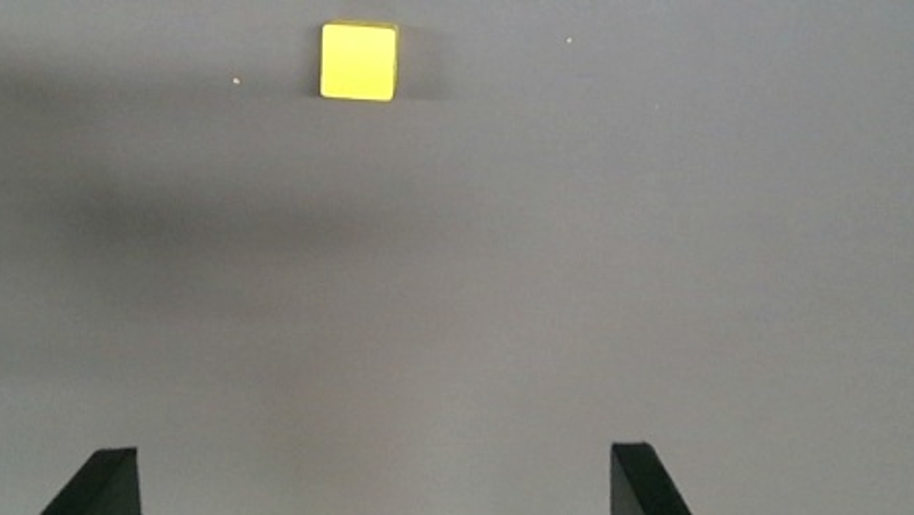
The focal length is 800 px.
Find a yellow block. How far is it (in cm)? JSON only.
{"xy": [356, 50], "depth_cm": 53.9}
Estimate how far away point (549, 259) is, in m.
0.623
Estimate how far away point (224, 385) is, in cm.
65.6
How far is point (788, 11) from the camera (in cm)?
57.3
